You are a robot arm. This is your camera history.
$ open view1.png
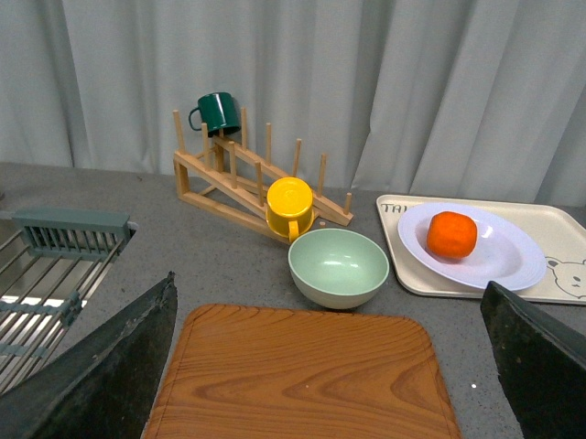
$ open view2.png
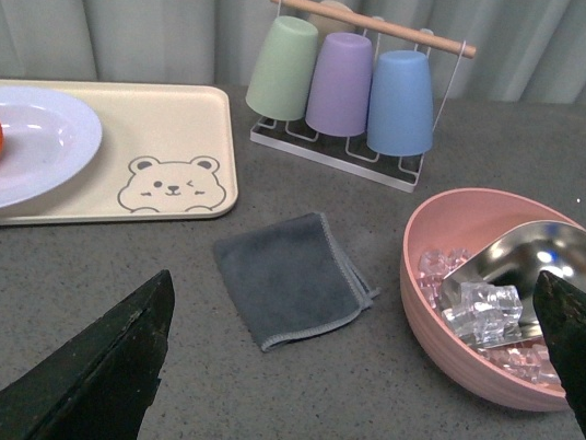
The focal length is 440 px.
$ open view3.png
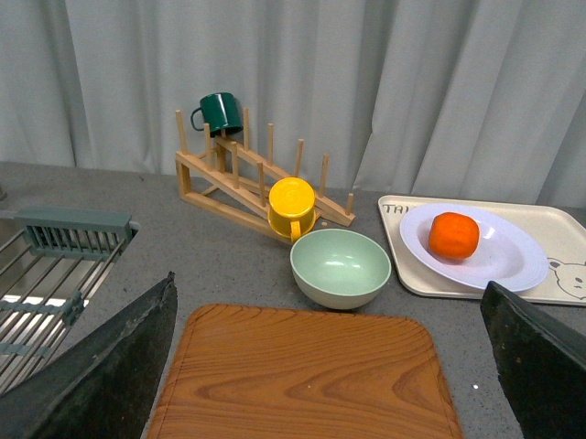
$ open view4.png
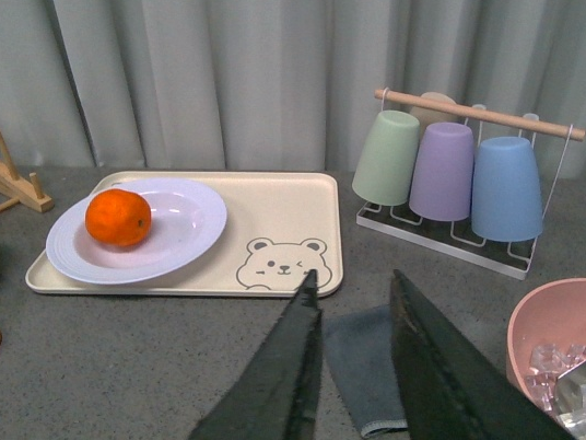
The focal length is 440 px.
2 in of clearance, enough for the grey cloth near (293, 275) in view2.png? no
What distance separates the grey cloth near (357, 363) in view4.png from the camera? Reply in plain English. It's about 16.4 in away.
